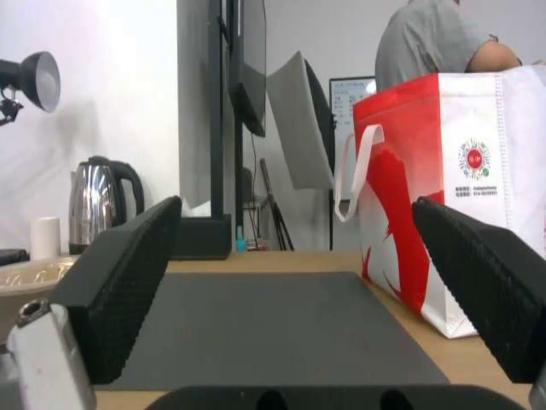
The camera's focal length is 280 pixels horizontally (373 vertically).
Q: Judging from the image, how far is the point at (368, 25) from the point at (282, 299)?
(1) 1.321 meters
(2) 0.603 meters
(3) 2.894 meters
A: (3) 2.894 meters
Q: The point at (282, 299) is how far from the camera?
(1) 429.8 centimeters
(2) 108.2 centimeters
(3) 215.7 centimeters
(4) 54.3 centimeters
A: (4) 54.3 centimeters
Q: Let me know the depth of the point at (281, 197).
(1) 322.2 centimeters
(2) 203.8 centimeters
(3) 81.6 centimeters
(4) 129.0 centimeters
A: (1) 322.2 centimeters
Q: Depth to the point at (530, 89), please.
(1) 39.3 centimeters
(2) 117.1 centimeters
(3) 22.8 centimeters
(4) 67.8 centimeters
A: (1) 39.3 centimeters
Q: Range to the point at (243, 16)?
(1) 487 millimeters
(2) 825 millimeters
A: (2) 825 millimeters
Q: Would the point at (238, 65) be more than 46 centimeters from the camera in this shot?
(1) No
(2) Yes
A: (2) Yes
